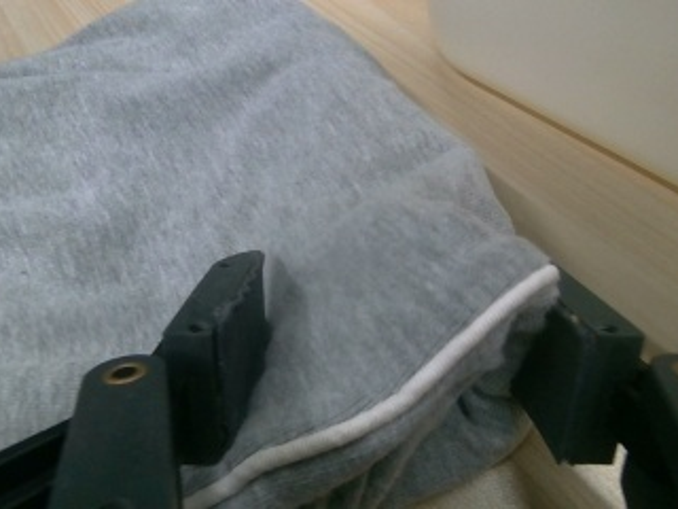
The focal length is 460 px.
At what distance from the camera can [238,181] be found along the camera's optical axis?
0.457 feet

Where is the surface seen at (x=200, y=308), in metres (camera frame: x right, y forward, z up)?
(-0.023, 0.076, -0.009)

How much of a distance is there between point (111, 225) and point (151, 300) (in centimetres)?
3.6

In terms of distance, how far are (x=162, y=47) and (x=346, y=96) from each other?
0.088m

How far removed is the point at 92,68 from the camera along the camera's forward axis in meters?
0.182

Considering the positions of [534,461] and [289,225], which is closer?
[534,461]

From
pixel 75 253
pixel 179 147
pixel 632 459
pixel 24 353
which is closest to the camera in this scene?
pixel 632 459

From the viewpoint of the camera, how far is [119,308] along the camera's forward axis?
11.7cm

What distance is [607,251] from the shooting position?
0.375ft

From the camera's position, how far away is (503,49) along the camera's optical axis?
0.130 m

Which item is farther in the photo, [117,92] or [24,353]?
[117,92]

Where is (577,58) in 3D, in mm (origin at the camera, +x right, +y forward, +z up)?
(58, 112, 48)

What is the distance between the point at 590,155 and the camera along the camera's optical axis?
13.0cm

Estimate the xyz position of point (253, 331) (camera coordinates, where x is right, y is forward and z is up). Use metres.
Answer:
(-0.016, 0.085, -0.014)

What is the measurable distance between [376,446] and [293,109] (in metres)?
0.109

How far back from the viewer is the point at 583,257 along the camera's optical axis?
11.5cm

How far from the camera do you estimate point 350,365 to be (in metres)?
0.080

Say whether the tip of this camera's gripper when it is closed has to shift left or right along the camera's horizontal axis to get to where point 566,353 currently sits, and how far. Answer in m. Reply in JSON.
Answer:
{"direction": "right", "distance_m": 0.028}

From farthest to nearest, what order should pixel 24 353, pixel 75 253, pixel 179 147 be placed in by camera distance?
pixel 179 147 > pixel 75 253 > pixel 24 353

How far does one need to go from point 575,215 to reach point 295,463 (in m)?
0.095

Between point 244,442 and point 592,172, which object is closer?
point 244,442

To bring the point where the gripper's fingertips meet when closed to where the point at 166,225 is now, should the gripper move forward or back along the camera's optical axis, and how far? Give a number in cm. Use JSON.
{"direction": "forward", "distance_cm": 2.3}

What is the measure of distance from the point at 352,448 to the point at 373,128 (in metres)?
0.090

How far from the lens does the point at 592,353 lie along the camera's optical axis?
0.223ft

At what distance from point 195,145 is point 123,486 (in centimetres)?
12.8

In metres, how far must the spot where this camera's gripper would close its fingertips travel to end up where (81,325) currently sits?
0.074

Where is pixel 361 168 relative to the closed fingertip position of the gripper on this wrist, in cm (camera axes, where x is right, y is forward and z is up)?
(-0.2, 0.9, 2.9)
